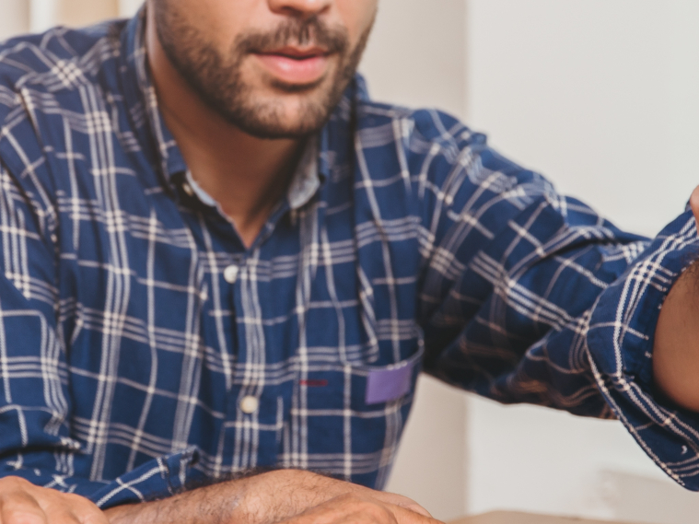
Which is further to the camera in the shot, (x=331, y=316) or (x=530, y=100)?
(x=530, y=100)

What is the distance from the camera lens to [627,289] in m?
1.30

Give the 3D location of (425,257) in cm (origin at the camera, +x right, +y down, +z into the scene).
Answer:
(8, -1, 159)

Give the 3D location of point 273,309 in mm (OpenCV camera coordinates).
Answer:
(-85, 54, 1535)

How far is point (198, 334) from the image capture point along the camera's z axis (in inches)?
58.7

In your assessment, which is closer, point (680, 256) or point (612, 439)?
point (680, 256)

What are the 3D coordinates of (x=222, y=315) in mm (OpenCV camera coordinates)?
(-140, 59, 1506)

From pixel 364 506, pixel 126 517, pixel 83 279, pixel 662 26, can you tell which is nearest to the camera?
pixel 364 506

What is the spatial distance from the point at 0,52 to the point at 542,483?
4.15 ft

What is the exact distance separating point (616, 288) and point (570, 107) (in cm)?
98

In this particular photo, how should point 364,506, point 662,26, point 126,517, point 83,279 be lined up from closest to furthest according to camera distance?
point 364,506 → point 126,517 → point 83,279 → point 662,26

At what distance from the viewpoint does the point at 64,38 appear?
64.5 inches

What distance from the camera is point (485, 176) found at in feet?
5.15

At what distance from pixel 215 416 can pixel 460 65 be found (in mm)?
1043

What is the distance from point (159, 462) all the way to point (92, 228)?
0.33 meters

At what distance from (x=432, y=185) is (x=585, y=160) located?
70 centimetres

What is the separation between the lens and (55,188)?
143cm

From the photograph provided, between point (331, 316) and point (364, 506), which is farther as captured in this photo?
point (331, 316)

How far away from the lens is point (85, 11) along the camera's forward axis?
7.61ft

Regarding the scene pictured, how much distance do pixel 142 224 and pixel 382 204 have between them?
28cm

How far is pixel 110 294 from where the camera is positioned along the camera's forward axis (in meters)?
1.44

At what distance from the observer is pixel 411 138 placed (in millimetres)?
1633

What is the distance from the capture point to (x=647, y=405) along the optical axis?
4.23 feet
